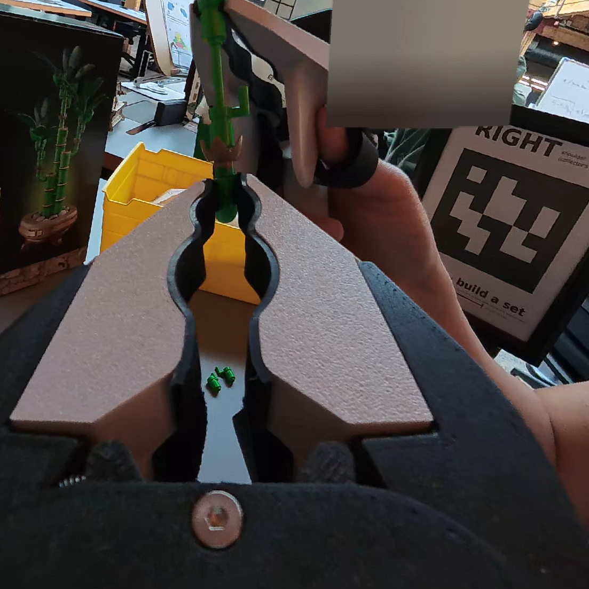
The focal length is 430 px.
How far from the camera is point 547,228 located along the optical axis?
1.944ft

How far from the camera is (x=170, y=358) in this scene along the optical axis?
0.075 metres

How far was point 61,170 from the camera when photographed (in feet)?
1.238

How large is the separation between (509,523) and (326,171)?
0.153 metres

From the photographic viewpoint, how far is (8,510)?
0.176ft

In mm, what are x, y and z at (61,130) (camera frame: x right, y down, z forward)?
(-217, -154, 351)

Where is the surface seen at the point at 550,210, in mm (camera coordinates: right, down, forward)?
(313, -116, 582)

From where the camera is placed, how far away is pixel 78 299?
82mm

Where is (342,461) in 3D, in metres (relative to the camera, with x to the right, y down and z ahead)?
(0.006, 0.022, 0.066)

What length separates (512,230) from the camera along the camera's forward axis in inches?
24.16

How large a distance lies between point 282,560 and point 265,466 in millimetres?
318

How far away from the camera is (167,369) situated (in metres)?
0.073

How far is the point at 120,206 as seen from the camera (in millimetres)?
448

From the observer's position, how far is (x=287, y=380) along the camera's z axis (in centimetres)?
7.4

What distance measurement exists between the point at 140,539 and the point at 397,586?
2.8 centimetres
